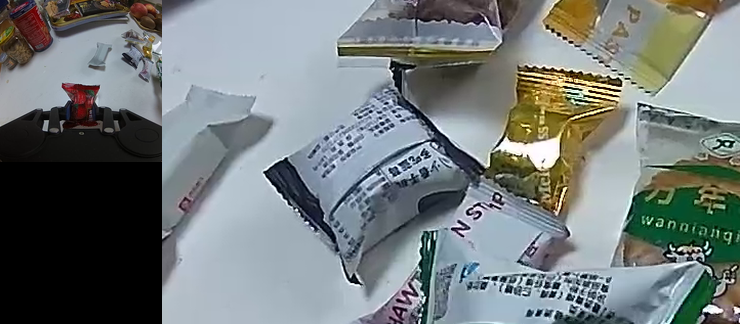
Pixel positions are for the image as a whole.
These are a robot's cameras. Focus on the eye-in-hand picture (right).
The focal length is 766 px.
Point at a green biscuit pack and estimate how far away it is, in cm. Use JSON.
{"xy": [733, 232], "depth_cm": 18.9}
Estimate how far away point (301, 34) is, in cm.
30.1
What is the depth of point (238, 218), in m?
0.266
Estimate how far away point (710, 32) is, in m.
0.248
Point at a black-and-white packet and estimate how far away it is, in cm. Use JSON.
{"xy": [374, 181], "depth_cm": 22.4}
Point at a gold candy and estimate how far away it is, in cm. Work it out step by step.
Pixel: (551, 135)
Endpoints: (510, 108), (587, 146)
Size in pixels = sqrt((587 - 510)^2 + (146 - 108)^2) = 86 px
Actual size: about 2.6 cm
Depth = focal length * actual size / size in pixels = 766 * 2.6 / 86 = 23.2 cm
